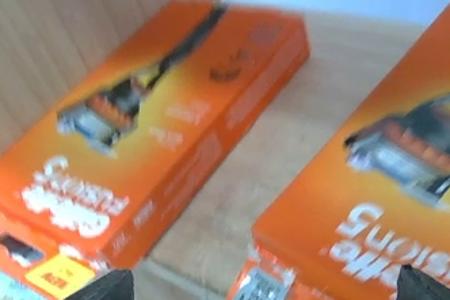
After turning this image 90 degrees to the left, is the box seen at (82, 197) in the top or bottom half?
[A] bottom
[B] top
-> [A] bottom
To put the box seen at (82, 197) at the image centre by sliding the object itself, should it move left or right?
[A] right
[B] left
-> [A] right
